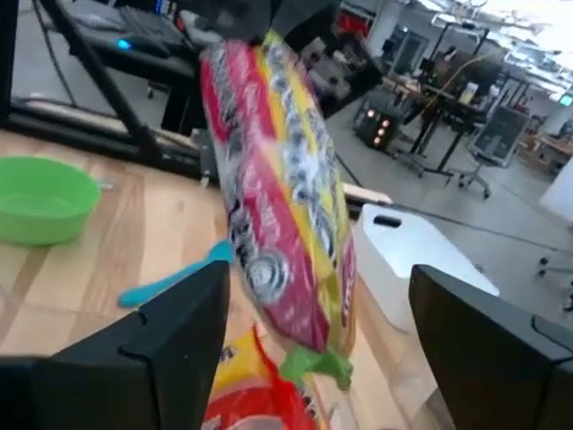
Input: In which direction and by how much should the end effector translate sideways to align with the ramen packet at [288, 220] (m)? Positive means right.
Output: -0.009
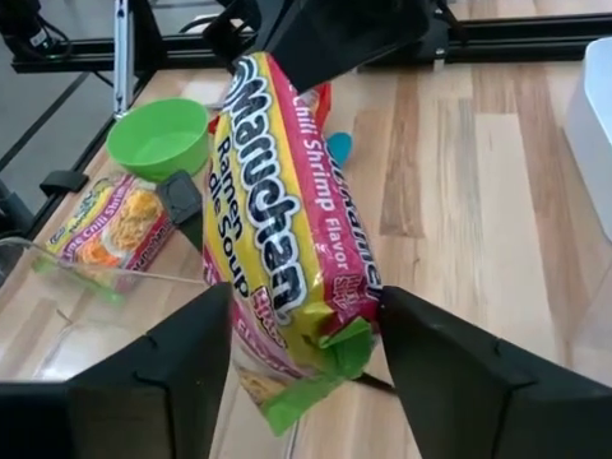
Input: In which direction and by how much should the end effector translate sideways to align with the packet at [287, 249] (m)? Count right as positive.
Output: -0.006
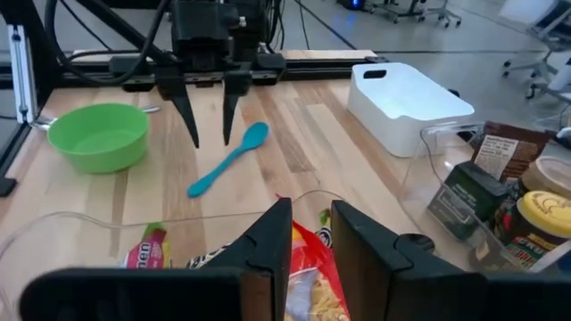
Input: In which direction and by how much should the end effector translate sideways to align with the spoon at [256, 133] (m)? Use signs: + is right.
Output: -0.059
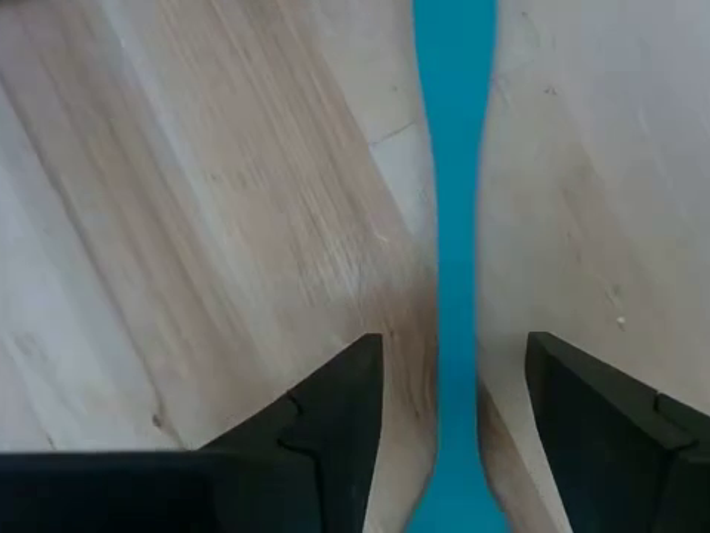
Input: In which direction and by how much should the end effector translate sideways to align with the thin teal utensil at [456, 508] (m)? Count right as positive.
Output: -0.001
